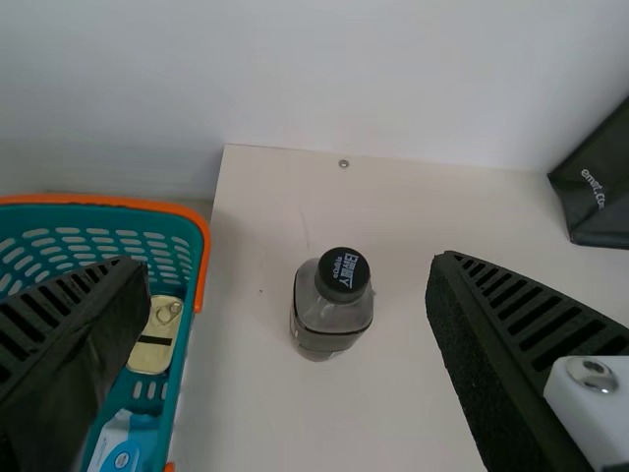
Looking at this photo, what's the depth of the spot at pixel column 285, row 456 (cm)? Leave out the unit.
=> 35.8
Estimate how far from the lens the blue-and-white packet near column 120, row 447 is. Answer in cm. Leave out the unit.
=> 41.8
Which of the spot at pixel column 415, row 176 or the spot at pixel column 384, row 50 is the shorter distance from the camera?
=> spot at pixel column 384, row 50
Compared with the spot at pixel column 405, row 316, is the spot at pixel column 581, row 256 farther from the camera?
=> Yes.
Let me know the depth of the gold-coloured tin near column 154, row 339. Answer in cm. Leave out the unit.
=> 48.5
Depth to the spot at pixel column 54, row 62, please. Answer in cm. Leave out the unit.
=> 43.3
